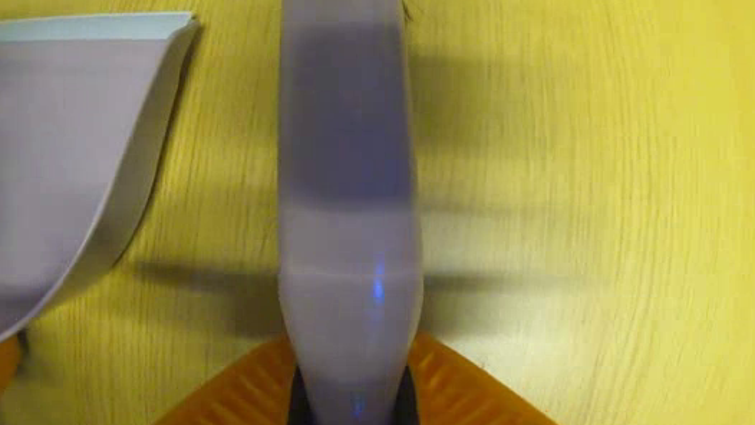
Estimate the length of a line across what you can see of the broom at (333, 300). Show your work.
Actual size ~ 3.3 cm
Edge pixels: (280, 302), (421, 299)
Size in pixels = sqrt((421 - 280)**2 + (302 - 299)**2) = 141 px
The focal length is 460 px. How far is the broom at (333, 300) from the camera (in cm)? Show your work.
Depth = focal length * actual size / size in pixels = 460 * 3.3 / 141 = 10.8 cm
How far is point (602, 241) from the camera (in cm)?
15.4
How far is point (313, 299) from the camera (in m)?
0.100
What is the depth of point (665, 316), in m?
0.149
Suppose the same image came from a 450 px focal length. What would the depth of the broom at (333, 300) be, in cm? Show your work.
Depth = focal length * actual size / size in pixels = 450 * 3.3 / 141 = 10.5 cm
